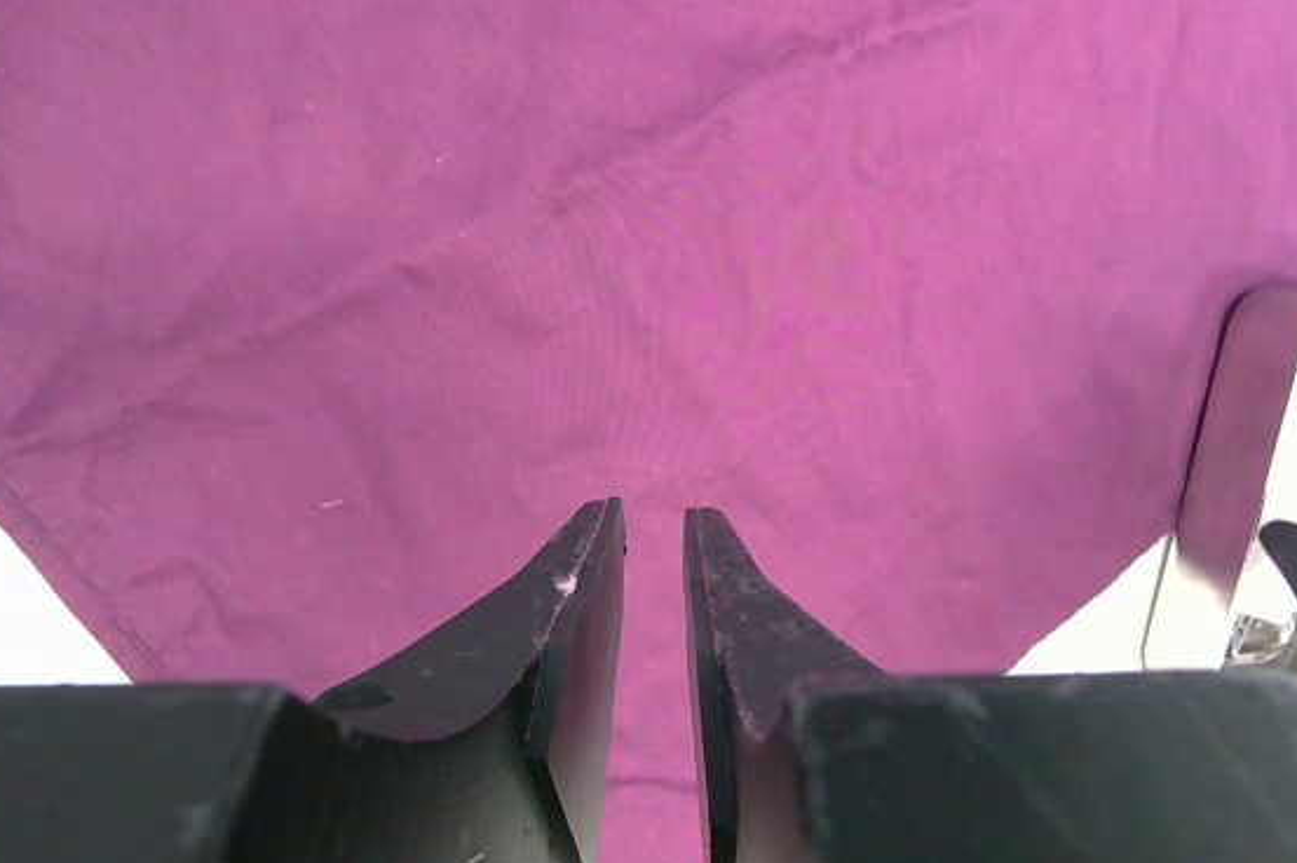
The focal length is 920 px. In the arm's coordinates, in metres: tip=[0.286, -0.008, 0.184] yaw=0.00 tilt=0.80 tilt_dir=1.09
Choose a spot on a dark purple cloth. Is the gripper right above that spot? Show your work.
Dark purple cloth: pixel (406, 200)
Where the gripper would land: (441, 376)
Gap right in the image ≈ -0.008 m
Gap up in the image ≈ 0.056 m
Image right, in the arm's axes = (cos(yaw), sin(yaw)) = (cos(0.00), sin(0.00)) = (1.000, 0.000)
Image up, in the arm's axes = (-sin(yaw), cos(yaw)) = (0.000, 1.000)
Move = gap right × image right + gap up × image up = -0.008 × (1.000, 0.000) + 0.056 × (0.000, 1.000) = (-0.008, 0.056) m
New position = tip + move = (0.286, -0.008) + (-0.008, 0.056) = (0.278, 0.048) m
Distance to move = √((-0.008)² + 0.056²) = 0.057 m
Lined up (within 0.02 m)? 0.057 ≥ 0.02, so no
